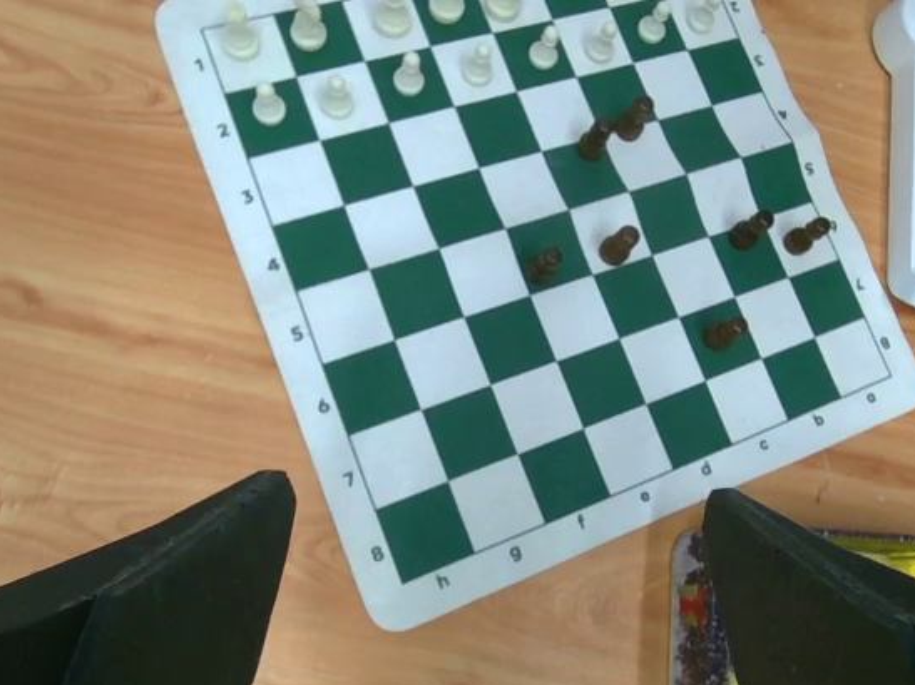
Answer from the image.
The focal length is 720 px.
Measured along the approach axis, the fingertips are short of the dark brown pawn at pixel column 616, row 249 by 22.5 centimetres.
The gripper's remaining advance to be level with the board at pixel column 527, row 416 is 14.8 centimetres.
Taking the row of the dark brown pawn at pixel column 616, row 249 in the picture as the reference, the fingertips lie below it.
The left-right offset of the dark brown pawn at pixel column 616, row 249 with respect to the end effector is 5.8 centimetres right.
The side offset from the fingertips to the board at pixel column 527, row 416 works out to 1.3 centimetres right.
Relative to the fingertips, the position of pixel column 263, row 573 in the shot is lower.
